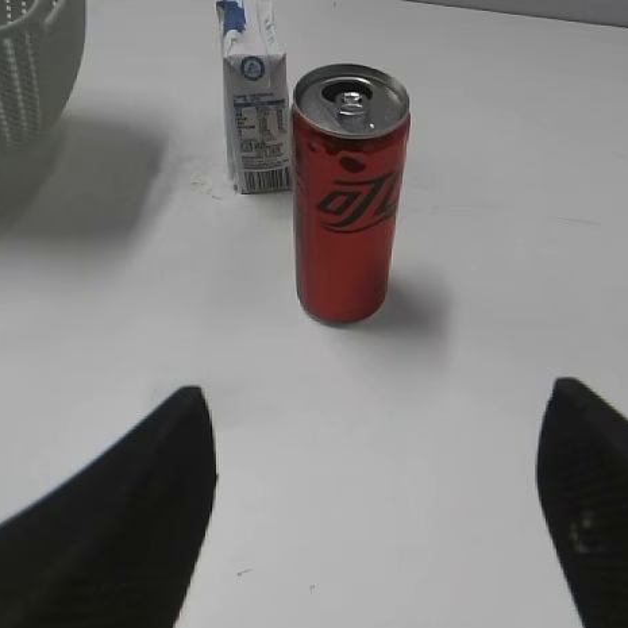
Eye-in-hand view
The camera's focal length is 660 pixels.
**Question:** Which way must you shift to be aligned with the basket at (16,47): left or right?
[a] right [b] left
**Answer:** b

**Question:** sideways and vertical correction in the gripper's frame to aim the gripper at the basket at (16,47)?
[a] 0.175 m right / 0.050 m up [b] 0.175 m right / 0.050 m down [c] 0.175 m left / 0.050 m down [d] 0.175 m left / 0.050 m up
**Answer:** d

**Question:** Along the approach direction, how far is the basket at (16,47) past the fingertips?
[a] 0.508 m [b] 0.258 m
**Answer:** b

